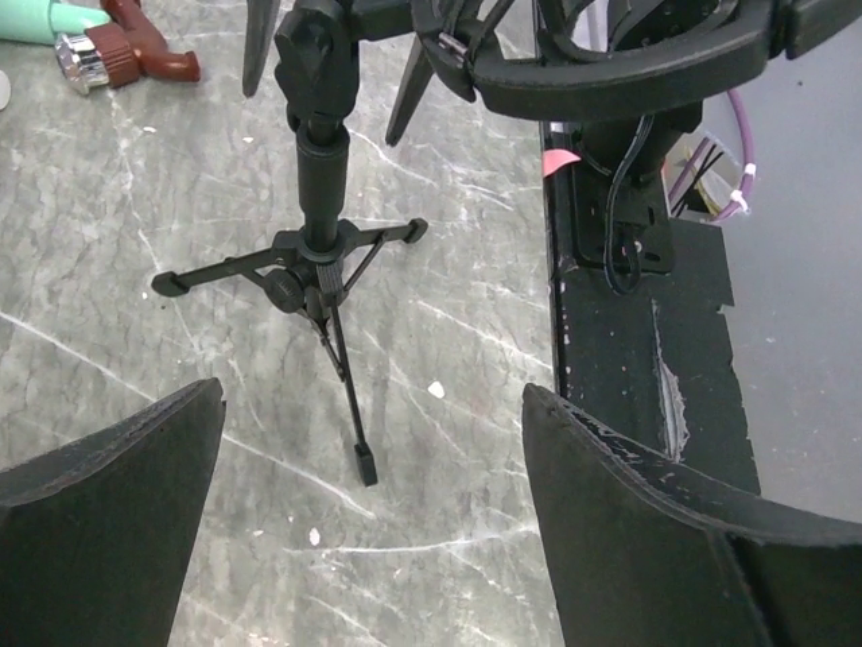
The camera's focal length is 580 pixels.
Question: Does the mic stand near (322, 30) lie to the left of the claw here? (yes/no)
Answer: yes

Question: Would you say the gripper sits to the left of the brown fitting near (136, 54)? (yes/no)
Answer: no

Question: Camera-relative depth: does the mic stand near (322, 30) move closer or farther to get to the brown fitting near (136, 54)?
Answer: farther

